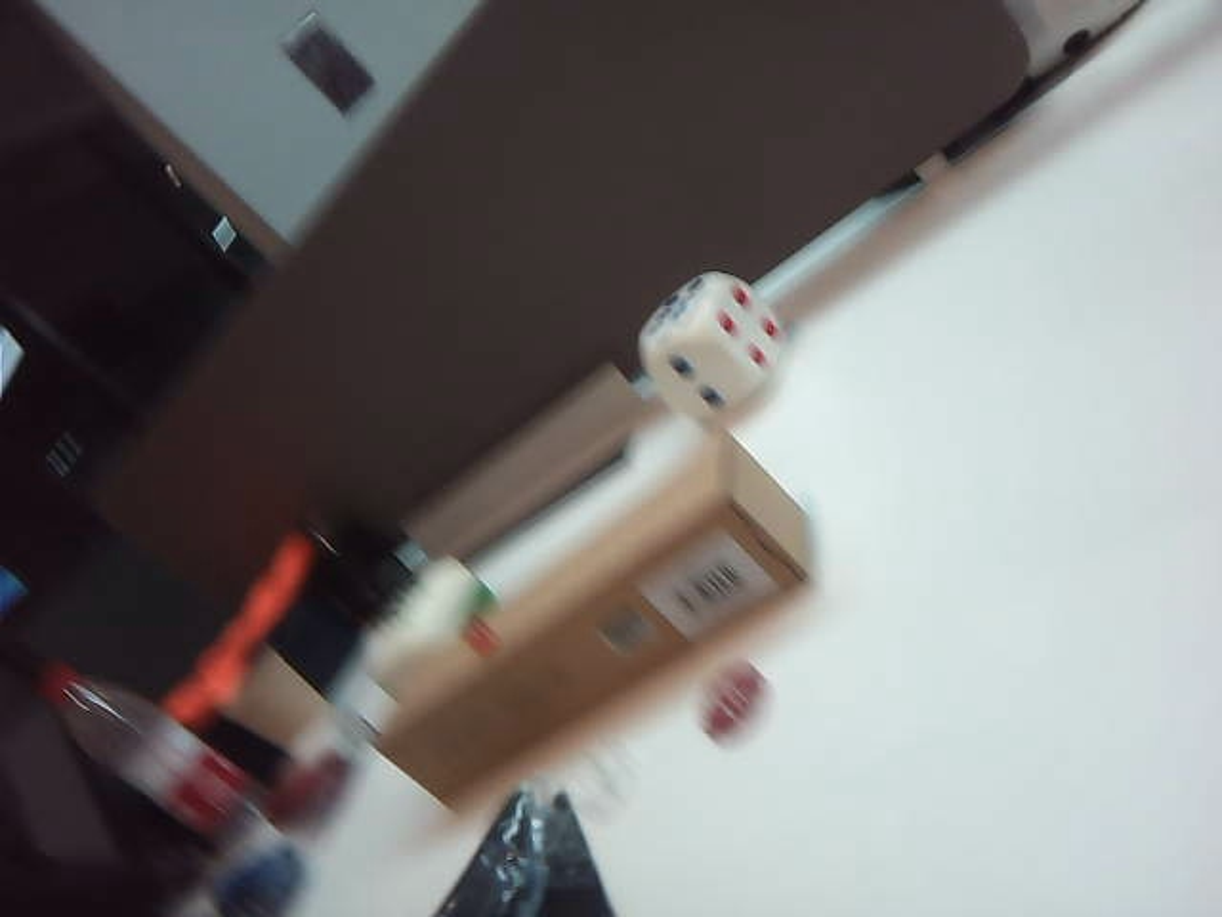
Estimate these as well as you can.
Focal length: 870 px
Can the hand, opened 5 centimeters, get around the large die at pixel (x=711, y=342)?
no
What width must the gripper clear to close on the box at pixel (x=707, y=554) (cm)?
7.9 centimeters
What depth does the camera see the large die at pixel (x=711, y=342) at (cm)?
62.6 centimeters
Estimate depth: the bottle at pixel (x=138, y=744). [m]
0.771 meters
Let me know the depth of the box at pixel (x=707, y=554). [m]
0.430 meters
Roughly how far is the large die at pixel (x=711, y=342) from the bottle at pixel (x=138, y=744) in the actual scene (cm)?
61.3 centimeters
